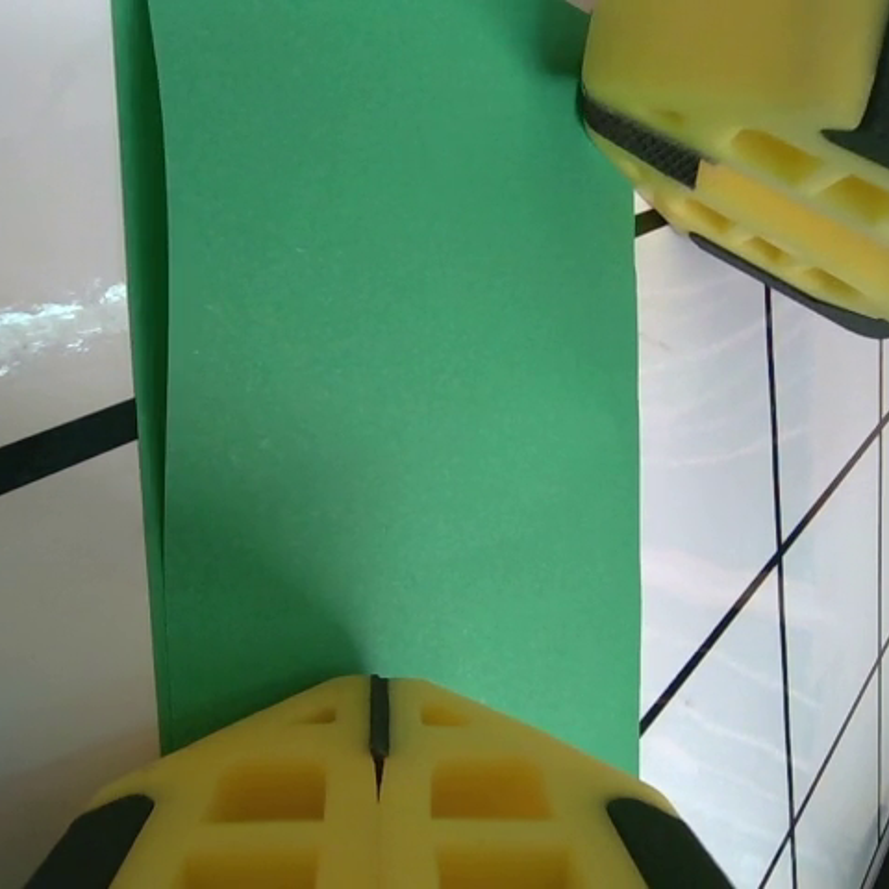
1. if the hand moves 1 cm straight ahead, does it still fall short of the paper near x=391, y=371
yes
2. From the camera's perspective on the wrist, up or down to point at the paper near x=391, y=371?
up
